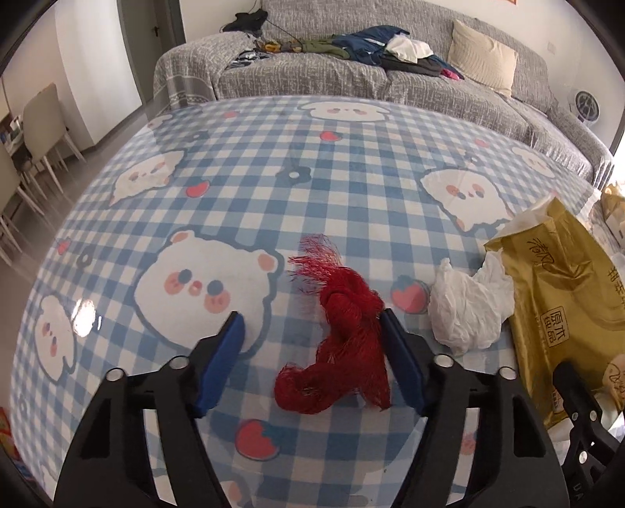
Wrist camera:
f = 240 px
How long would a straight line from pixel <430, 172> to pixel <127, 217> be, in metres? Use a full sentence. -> As the crow flies, pixel <430, 172> to pixel <127, 217> is 0.294 metres.
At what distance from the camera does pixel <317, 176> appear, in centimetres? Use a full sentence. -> The estimated depth of pixel <317, 176> from the camera is 19.5 centimetres.
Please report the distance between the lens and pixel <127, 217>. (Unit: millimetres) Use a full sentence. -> Pixel <127, 217> is at a depth of 178 millimetres.
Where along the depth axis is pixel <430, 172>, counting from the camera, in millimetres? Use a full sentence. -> Relative to the camera, pixel <430, 172> sits at a depth of 202 millimetres.
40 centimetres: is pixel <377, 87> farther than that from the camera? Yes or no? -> Yes.
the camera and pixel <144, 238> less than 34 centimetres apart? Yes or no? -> Yes.
